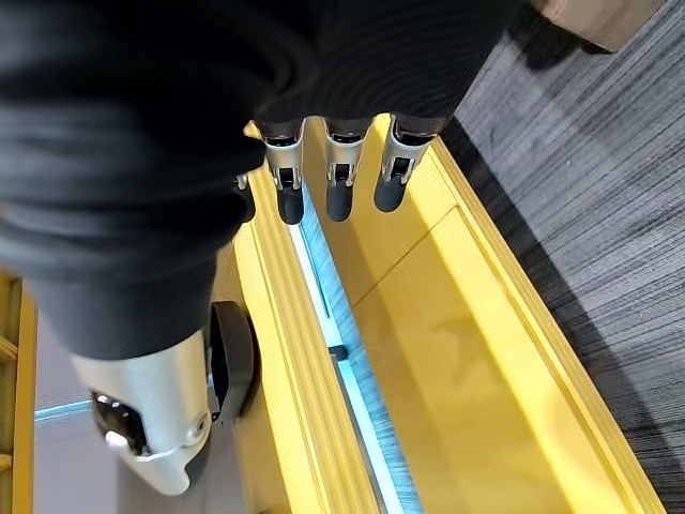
Tell me how far into the scene the spot at <153, 426> sits, measured from the camera. Answer in m. Return JSON.
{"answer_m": 0.074}
Which is farther from the spot the photo was taken from, the spot at <493, 420> or the spot at <289, 193>? Return JSON.
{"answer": "spot at <493, 420>"}
What's the camera's distance to the spot at <585, 20>, in m? Return JSON.
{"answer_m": 0.450}
Less than 0.55 m from the camera: is that where the spot at <272, 302> is? Return JSON.
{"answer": true}
the camera and the spot at <512, 186> more than 1 m apart? Return JSON.
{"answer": false}
